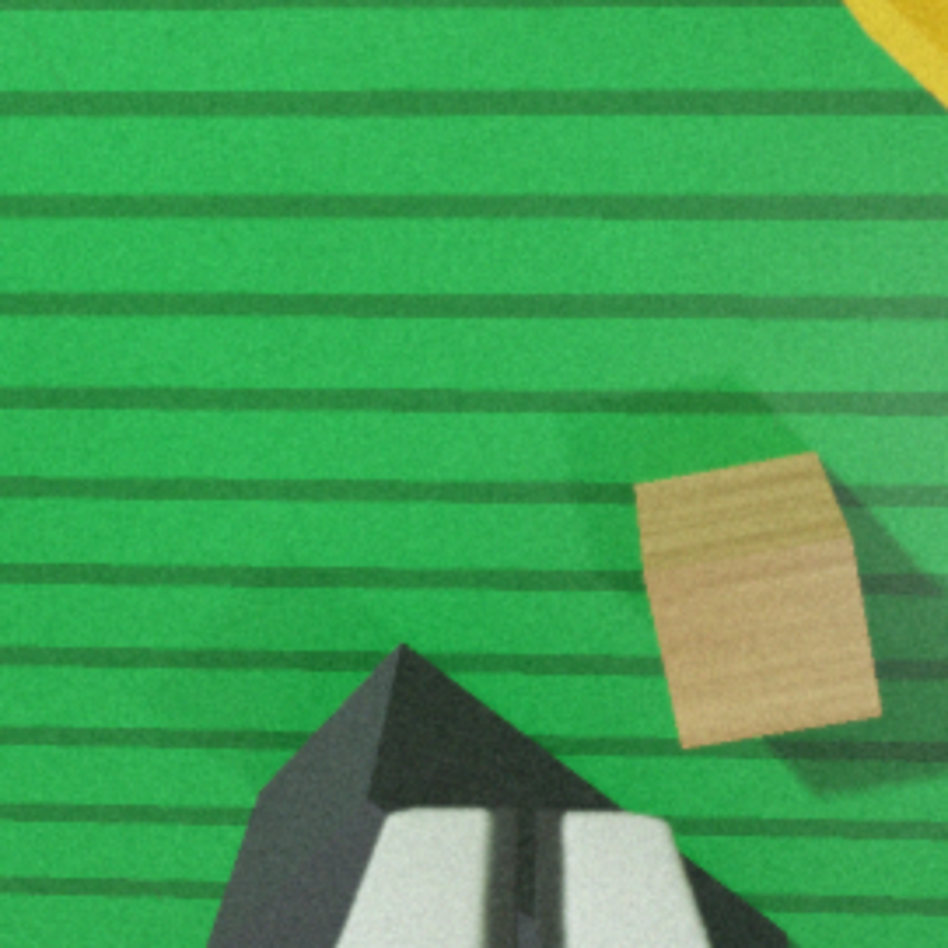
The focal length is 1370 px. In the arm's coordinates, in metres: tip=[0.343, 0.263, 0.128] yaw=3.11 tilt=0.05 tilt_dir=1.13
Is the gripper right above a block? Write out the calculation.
Block: pixel (757, 599)
Where the gripper would land: (551, 335)
Gap right in the image ≈ 0.027 m
Gap up in the image ≈ -0.025 m
Image right, in the arm's axes = (cos(yaw), sin(yaw)) = (cos(3.11), sin(3.11)) = (-1.000, 0.032)
Image up, in the arm's axes = (-sin(yaw), cos(yaw)) = (-0.032, -1.000)
Move = gap right × image right + gap up × image up = 0.027 × (-1.000, 0.032) + (-0.025) × (-0.032, -1.000) = (-0.026, 0.026) m
Goal = tip + move = (0.343, 0.263) + (-0.026, 0.026) = (0.317, 0.289) m
Distance to move = √((-0.026)² + 0.026²) = 0.037 m
Lined up (within 0.02 m)? 0.037 ≥ 0.02, so no
